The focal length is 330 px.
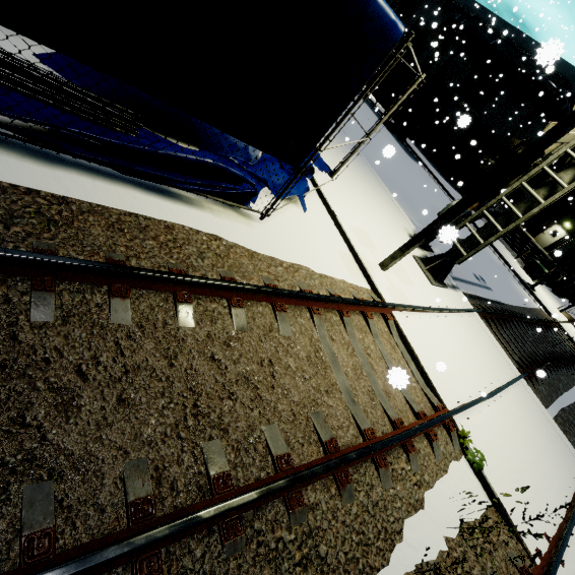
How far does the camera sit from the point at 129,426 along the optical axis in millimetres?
2417

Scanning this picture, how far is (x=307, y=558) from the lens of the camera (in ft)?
8.98

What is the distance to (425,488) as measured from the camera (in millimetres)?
4303

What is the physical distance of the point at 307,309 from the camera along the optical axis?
4.86 metres

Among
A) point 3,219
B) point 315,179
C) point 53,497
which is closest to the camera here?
point 53,497

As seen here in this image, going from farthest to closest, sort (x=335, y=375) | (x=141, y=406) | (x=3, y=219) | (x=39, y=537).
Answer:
(x=335, y=375), (x=3, y=219), (x=141, y=406), (x=39, y=537)

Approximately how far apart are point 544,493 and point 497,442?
3.98 feet

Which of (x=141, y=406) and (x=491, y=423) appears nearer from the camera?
(x=141, y=406)

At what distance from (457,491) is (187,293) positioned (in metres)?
4.70

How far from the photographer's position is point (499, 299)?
15.2m

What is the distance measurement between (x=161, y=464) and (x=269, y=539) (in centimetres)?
108

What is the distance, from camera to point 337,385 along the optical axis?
170 inches

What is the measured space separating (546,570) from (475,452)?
1535mm

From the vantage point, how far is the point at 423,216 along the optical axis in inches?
612

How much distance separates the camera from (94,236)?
3.23m

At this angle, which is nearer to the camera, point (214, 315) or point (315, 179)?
point (214, 315)

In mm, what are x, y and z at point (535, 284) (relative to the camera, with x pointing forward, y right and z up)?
(22290, 16378, 160)

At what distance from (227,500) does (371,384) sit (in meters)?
2.97

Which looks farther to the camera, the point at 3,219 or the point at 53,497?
the point at 3,219

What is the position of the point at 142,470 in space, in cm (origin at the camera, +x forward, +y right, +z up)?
(229, -105, -132)

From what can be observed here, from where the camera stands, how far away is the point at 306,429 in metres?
3.51

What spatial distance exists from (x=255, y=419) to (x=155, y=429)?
99cm

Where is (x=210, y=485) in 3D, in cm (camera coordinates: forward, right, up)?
(251, -60, -155)
